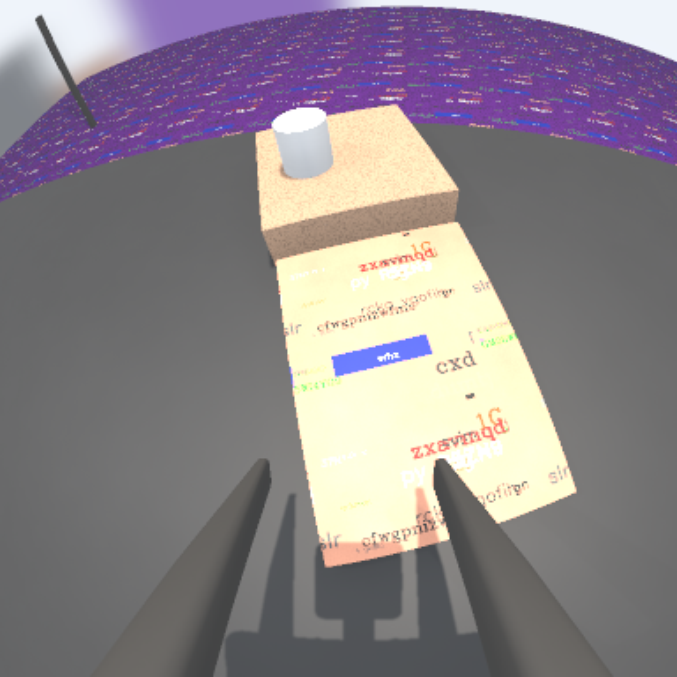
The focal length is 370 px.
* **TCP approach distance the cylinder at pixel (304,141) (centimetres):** 12.4
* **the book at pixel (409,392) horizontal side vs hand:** right
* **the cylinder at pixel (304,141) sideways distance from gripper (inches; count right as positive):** -1.2
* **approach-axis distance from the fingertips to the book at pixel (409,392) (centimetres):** 6.6
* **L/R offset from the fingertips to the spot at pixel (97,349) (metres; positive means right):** -0.186
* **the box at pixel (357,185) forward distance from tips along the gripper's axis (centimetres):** 13.5
